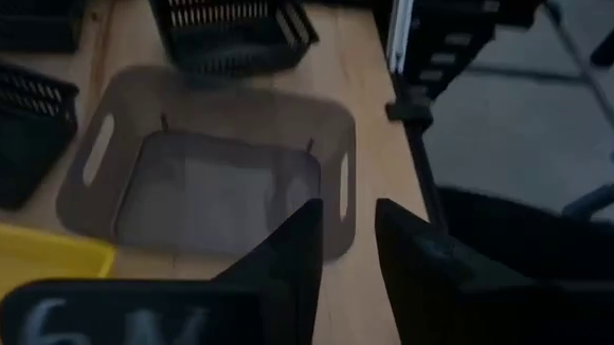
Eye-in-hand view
Should the TCP slide left or right to align with the yellow basket near (x=28, y=255)?
A. left
B. right
A
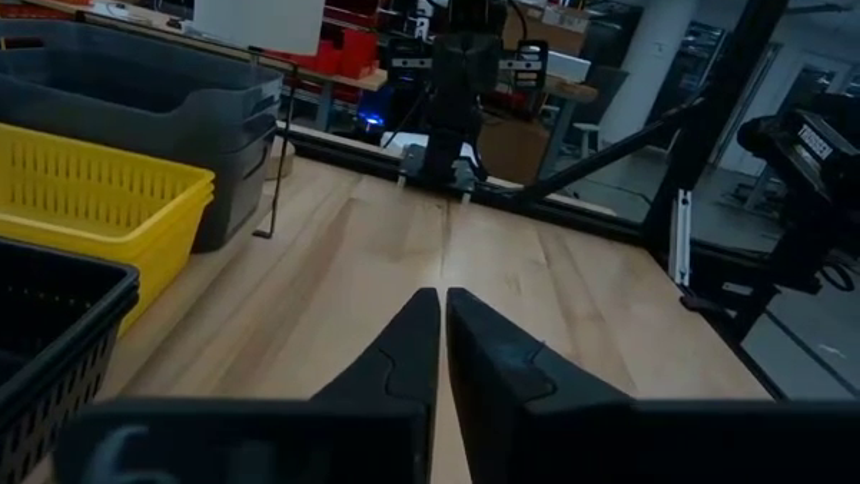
Should the TCP slide left or right to align with the yellow basket near (x=50, y=191)?
A. right
B. left
B
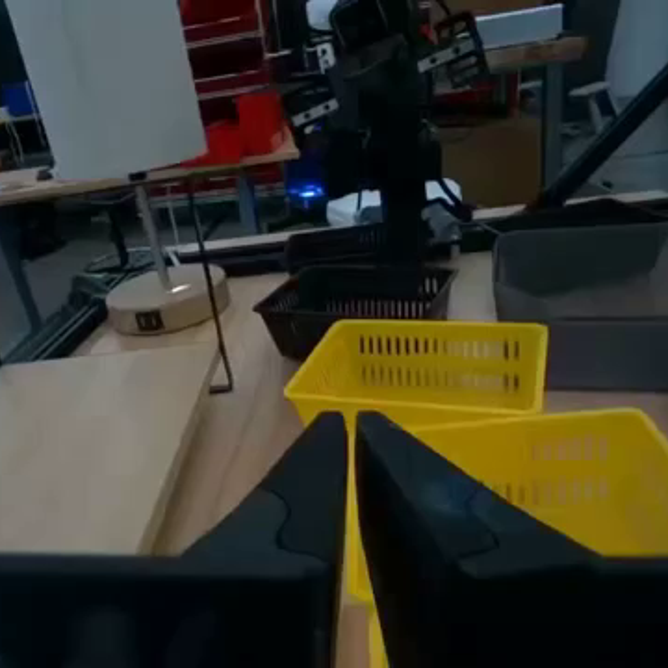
Should the TCP slide left or right to align with the yellow basket near (x=436, y=372)?
A. left
B. right
B
